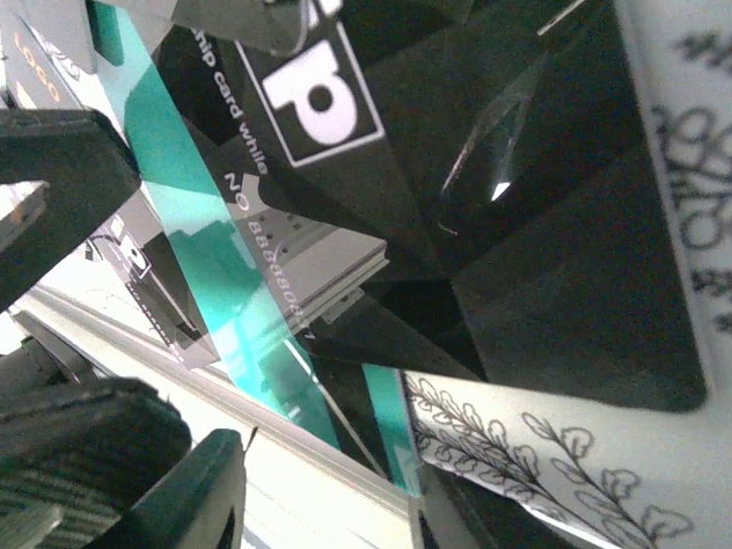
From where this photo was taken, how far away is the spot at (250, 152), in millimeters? That's 61 millimeters.
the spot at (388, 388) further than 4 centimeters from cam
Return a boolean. true
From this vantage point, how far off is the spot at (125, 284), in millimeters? Close to 137 millimeters.
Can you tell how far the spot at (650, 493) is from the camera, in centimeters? About 5.0 centimeters from the camera.
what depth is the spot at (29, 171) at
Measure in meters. The spot at (29, 171) sits about 0.079 meters away.
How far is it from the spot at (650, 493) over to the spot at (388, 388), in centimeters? I'd say 3.2 centimeters.
